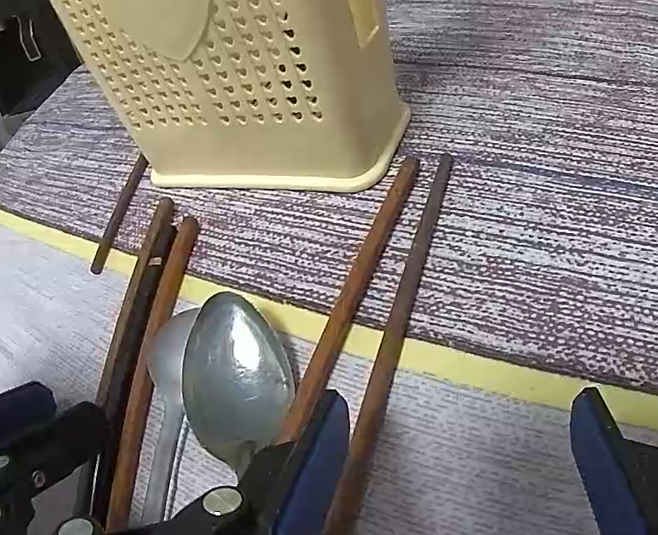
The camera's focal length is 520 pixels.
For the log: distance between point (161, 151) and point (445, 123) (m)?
0.138 meters
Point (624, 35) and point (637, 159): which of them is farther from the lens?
point (624, 35)
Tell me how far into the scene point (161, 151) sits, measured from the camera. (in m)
0.246 meters
